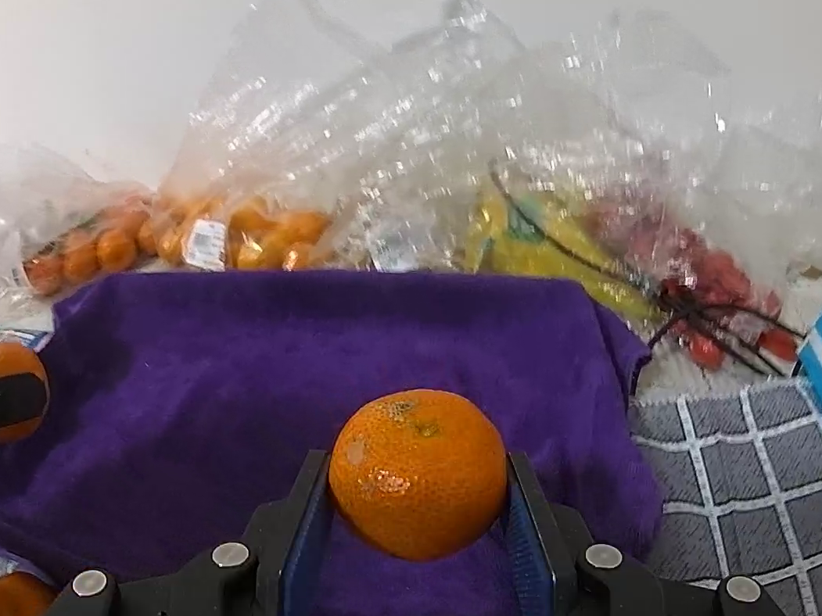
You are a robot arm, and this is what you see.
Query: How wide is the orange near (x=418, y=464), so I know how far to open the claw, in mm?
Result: 39 mm
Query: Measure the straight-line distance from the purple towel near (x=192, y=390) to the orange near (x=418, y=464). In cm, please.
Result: 20.6 cm
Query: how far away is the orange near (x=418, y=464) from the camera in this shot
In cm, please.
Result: 9.8 cm
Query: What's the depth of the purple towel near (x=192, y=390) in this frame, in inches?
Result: 10.1 in
